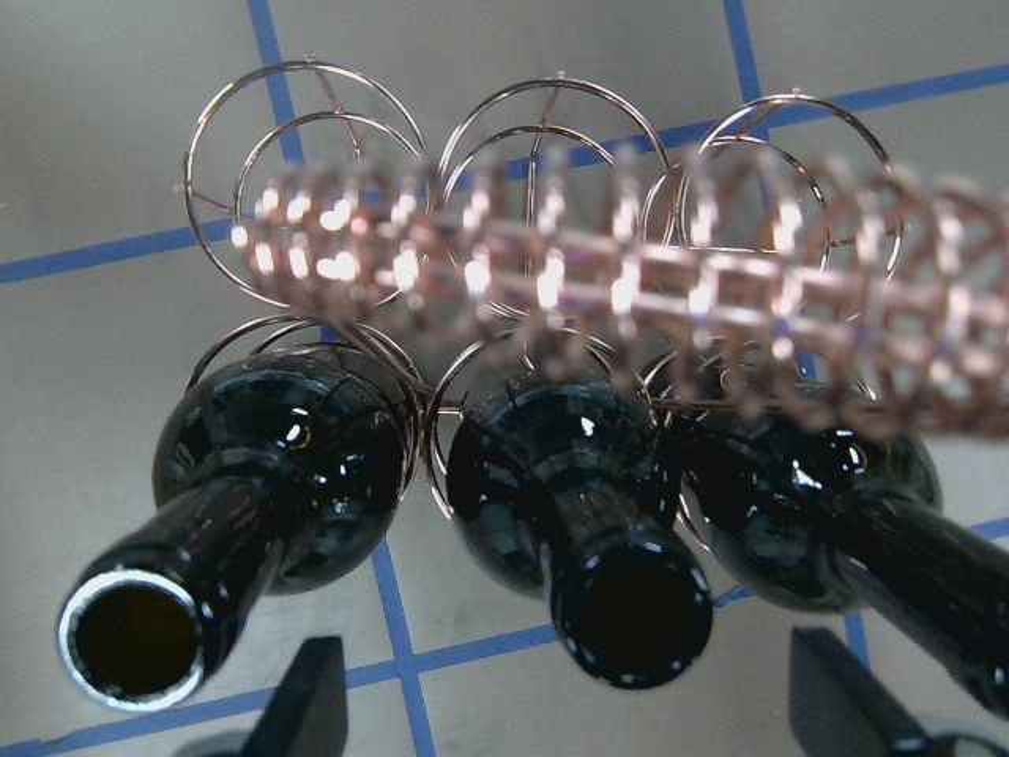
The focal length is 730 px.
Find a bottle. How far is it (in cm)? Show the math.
Location: (286, 453)
Edges: (154, 483), (327, 581)
Size in pixels = √((327 - 154)² + (581 - 483)²) = 199 px
Real size ≈ 5.5 cm
Distance from the camera = focal length × real size / size in pixels = 730 × 5.5 / 199 = 20.2 cm
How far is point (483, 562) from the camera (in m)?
0.222
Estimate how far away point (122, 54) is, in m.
0.355
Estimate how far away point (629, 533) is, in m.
0.127
